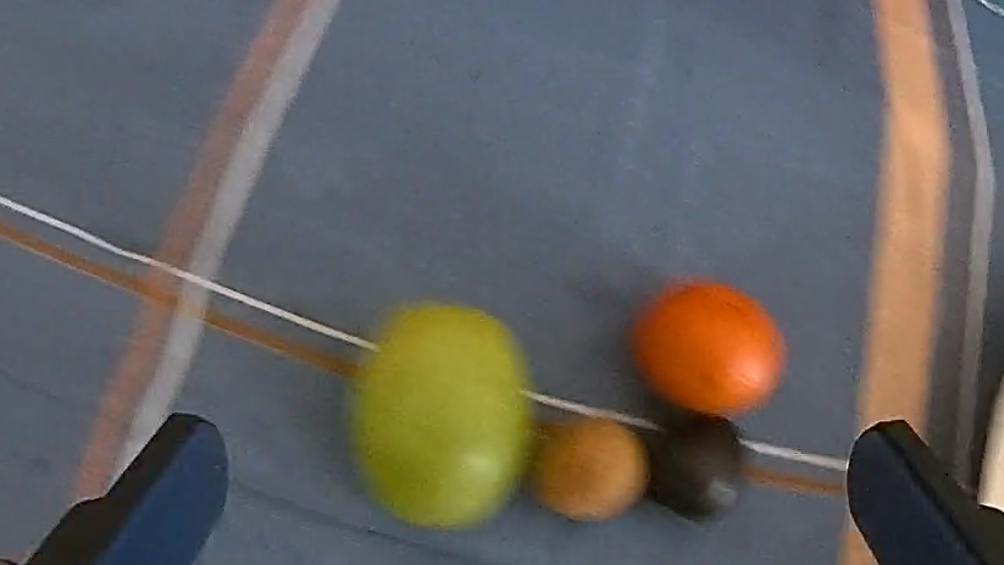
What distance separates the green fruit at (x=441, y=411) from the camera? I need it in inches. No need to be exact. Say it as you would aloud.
Six inches.
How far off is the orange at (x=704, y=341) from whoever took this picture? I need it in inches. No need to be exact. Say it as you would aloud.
Seven inches.
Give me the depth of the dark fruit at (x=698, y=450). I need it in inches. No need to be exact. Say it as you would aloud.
Seven inches.
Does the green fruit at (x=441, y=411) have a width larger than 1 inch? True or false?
True.
